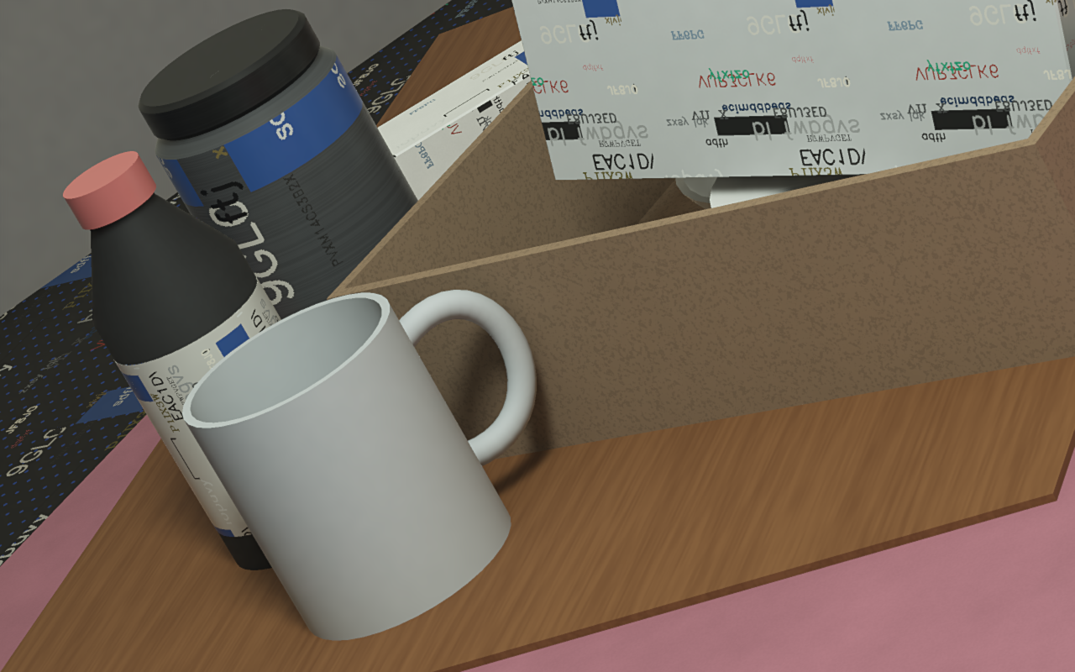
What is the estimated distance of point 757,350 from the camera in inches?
53.20

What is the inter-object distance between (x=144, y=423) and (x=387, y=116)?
9.99 inches

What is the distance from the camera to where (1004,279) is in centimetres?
128.2

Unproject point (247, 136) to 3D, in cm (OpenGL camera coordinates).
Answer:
(-10.5, 7.2, -147.7)

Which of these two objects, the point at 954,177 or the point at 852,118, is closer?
the point at 954,177

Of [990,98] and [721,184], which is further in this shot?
[721,184]

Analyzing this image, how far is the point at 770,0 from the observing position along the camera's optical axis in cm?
135.9

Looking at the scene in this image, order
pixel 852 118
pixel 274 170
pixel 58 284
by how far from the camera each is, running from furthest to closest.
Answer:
pixel 58 284, pixel 274 170, pixel 852 118

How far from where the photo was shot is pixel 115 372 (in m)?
4.191

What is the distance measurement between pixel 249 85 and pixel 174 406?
0.126 m

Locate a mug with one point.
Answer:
(361, 457)

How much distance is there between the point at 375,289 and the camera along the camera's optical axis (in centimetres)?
142.3

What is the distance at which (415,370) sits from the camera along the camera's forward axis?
1.356 meters

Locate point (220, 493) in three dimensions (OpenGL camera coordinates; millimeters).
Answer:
(-112, -56, -1445)

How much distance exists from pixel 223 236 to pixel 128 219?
38mm

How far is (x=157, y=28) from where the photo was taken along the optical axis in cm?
460.7

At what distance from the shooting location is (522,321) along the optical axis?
54.99 inches

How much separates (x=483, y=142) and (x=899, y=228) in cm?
25.8
